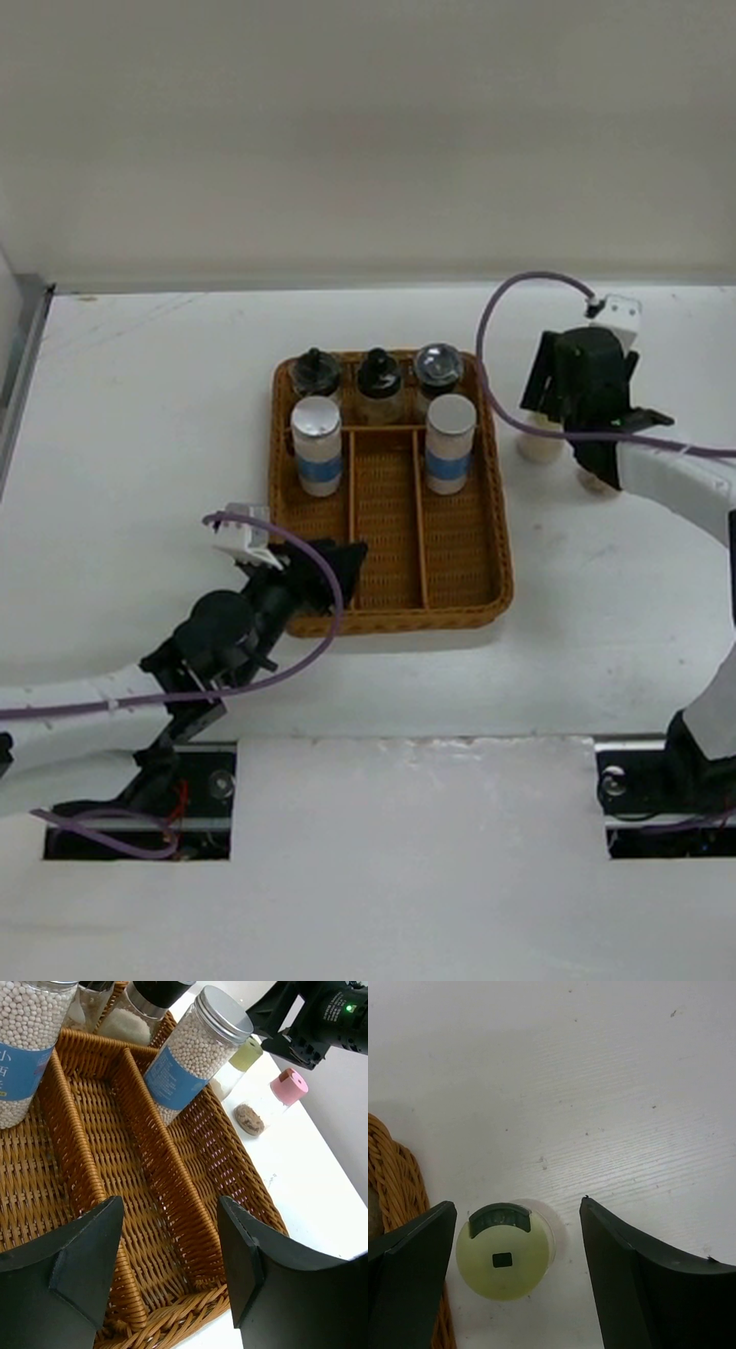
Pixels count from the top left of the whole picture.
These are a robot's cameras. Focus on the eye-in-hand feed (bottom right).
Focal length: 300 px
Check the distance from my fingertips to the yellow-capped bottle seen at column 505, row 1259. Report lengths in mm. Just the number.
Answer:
26
